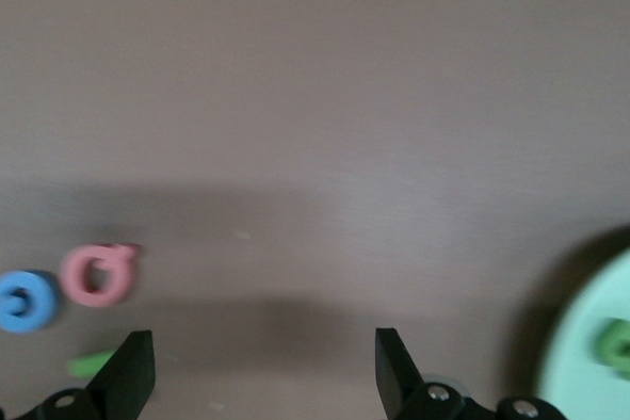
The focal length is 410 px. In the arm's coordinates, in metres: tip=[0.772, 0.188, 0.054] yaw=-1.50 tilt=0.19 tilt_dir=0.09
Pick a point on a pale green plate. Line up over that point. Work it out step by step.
Pale green plate: pixel (587, 391)
Spot straight below the gripper: (270, 309)
Error right in the picture ≈ 0.162 m
Error up in the picture ≈ -0.043 m
Picture right, in the arm's axes = (cos(yaw), sin(yaw)) = (cos(-1.50), sin(-1.50)) = (0.071, -0.997)
Picture up, in the arm's axes = (-sin(yaw), cos(yaw)) = (0.997, 0.071)
Move = error right × picture right + error up × picture up = 0.162 × (0.071, -0.997) + (-0.043) × (0.997, 0.071) = (-0.031, -0.165) m
Goal = tip + move = (0.772, 0.188) + (-0.031, -0.165) = (0.741, 0.023) m
Length of the move = √((-0.031)² + (-0.165)²) = 0.168 m
Lined up before the move (within 0.02 m)? 0.168 ≥ 0.02, so no
